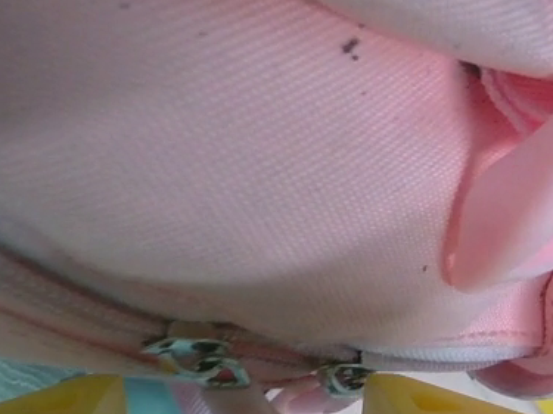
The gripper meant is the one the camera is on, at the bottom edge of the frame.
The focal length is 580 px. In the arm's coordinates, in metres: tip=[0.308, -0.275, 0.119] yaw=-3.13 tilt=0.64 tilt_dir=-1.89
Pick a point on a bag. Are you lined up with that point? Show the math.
Bag: at (244, 115)
Going straight down, the gripper lands at: (228, 392)
Gap right in the image ≈ -0.009 m (measured in the arm's xy plane; from this camera angle, the point appears right of the landing spot)
Gap up in the image ≈ 0.039 m
Image right, in the arm's axes = (cos(yaw), sin(yaw)) = (cos(-3.13), sin(-3.13)) = (-1.000, -0.012)
Image up, in the arm's axes = (-sin(yaw), cos(yaw)) = (0.012, -1.000)
Move = gap right × image right + gap up × image up = -0.009 × (-1.000, -0.012) + 0.039 × (0.012, -1.000) = (0.009, -0.039) m
Goal = tip + move = (0.308, -0.275) + (0.009, -0.039) = (0.317, -0.314) m
Distance to move = √(0.009² + (-0.039)²) = 0.040 m
Lined up (within 0.02 m)? 0.040 ≥ 0.02, so no
